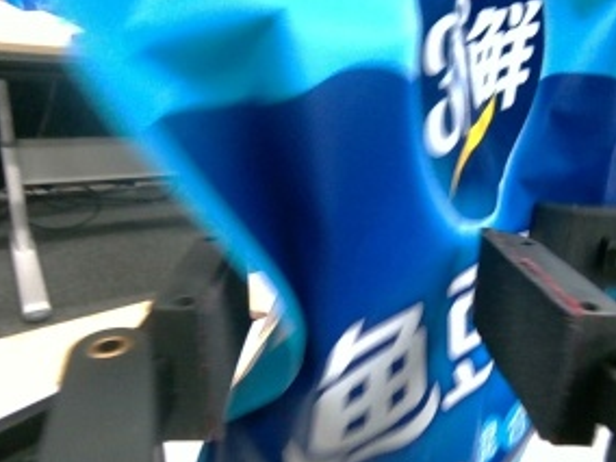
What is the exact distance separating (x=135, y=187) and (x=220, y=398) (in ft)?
7.091

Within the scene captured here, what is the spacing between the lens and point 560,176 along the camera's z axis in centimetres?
14.9

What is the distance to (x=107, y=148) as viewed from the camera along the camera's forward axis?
5.162 ft

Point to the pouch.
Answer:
(378,302)

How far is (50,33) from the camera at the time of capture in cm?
107.3

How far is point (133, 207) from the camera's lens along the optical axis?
76.58 inches

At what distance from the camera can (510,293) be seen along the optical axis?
84mm

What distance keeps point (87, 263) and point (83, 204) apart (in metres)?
0.413

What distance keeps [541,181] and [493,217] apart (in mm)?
24

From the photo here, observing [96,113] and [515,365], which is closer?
[515,365]

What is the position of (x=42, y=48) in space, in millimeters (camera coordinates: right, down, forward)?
(-541, -372, 970)

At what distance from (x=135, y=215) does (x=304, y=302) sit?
1.916 meters

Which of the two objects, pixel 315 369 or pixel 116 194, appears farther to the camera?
pixel 116 194

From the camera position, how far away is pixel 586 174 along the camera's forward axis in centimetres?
15.1

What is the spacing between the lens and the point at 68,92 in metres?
1.597

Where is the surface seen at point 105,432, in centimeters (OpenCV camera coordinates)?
(-2.2, 2.2, 5.2)

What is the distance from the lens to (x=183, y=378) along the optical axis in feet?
0.237
